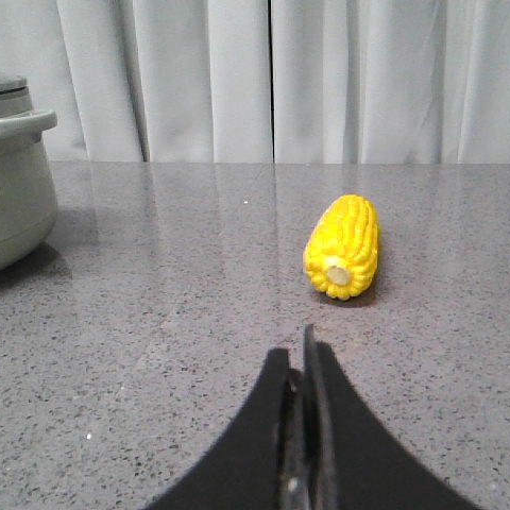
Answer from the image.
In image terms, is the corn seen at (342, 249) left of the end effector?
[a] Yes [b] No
b
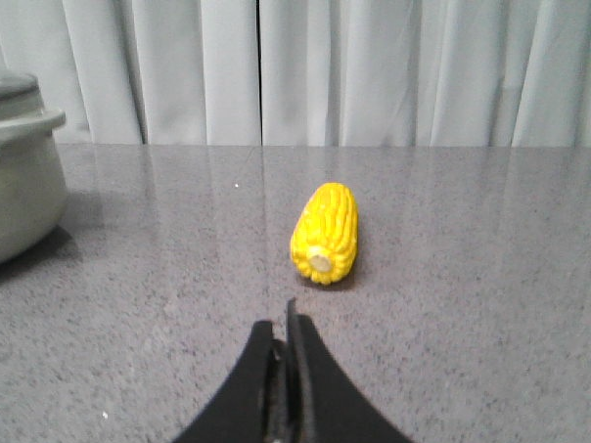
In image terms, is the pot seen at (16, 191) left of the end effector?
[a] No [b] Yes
b
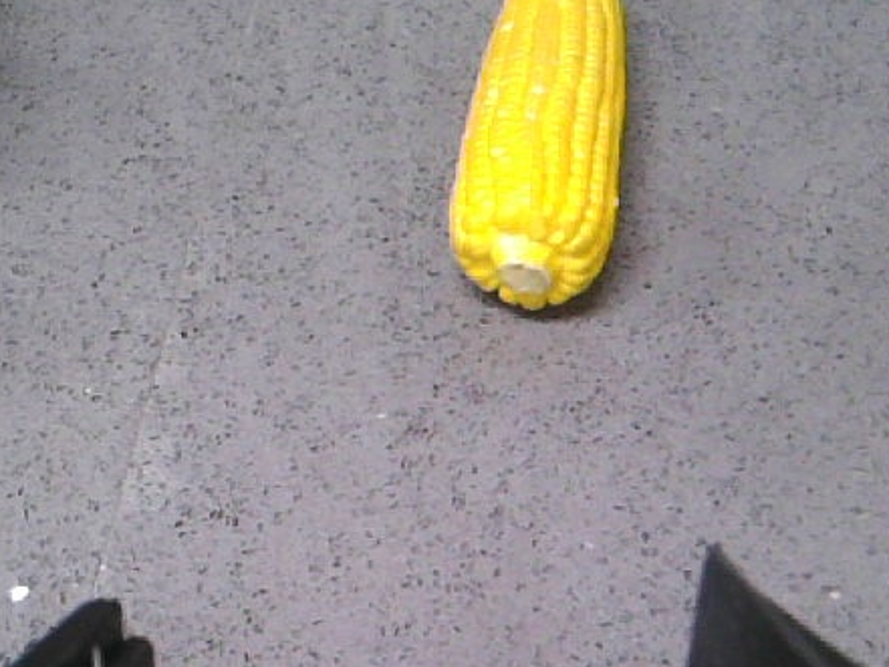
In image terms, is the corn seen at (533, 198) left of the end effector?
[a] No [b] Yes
a
